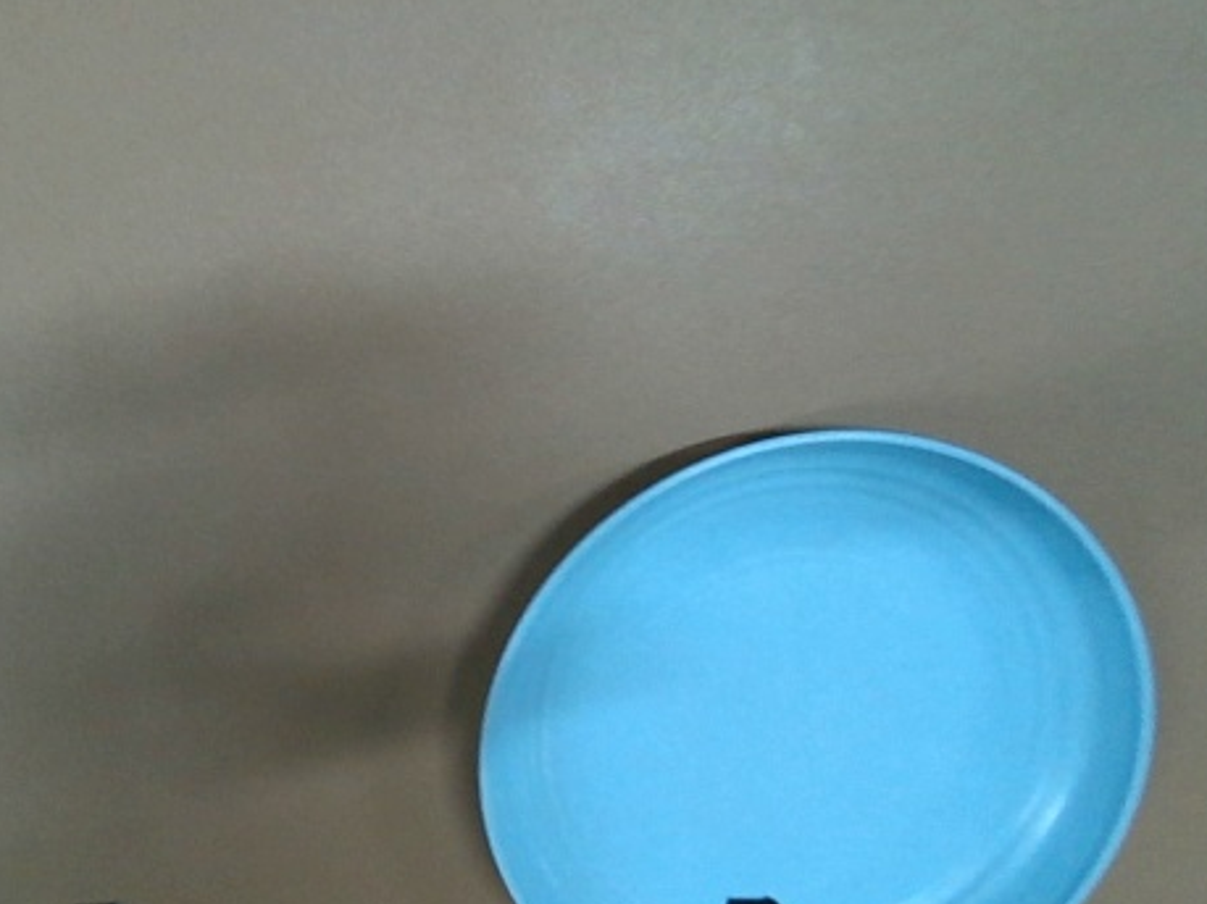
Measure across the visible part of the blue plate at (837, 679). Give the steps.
Actual span ≈ 19.4 cm
Edge pixels: (481, 759), (1154, 698)
Apparent span = sqrt((1154 - 481)^2 + (759 - 698)^2) = 676 px
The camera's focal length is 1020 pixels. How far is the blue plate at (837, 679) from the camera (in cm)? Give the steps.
Distance from the camera = focal length * actual span / apparent span = 1020 * 19.4 / 676 = 29.3 cm
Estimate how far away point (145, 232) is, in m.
0.277
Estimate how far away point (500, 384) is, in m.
0.290
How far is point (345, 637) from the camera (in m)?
0.309
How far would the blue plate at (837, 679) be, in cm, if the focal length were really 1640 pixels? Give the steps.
Distance from the camera = focal length * actual span / apparent span = 1640 * 19.4 / 676 = 47.1 cm
